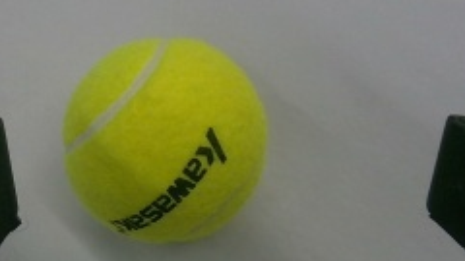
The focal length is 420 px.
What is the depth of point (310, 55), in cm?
19.2
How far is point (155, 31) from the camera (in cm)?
19.5
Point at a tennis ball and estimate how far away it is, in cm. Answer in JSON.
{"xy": [165, 122], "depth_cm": 10.9}
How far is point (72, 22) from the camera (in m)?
0.196
